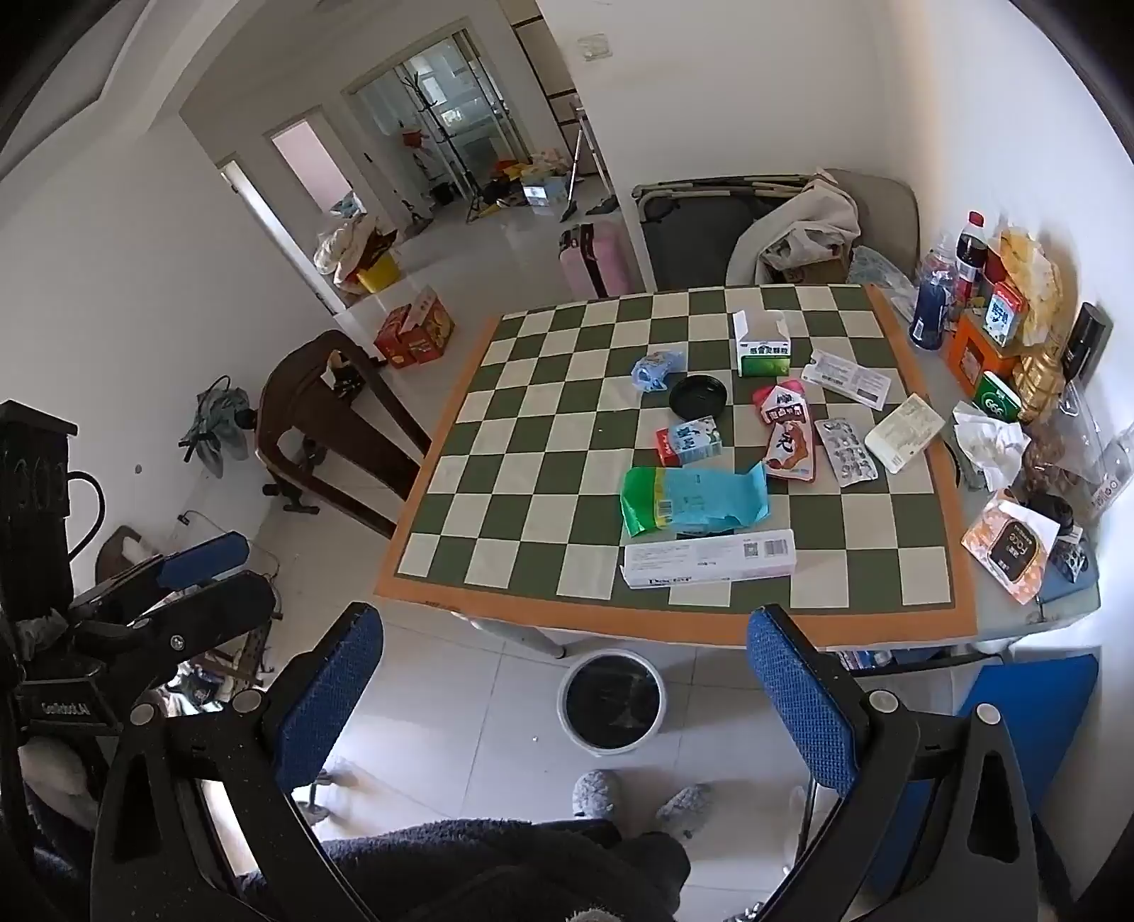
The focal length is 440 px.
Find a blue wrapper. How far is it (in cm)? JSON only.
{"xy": [651, 369], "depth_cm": 69.2}
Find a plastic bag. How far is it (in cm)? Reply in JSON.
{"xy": [872, 267], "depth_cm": 82.2}
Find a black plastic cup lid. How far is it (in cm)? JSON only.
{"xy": [694, 398], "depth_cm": 65.4}
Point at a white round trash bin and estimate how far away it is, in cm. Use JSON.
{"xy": [612, 696], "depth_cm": 101.7}
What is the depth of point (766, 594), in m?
0.465
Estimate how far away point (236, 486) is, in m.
1.926
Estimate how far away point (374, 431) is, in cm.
112.8
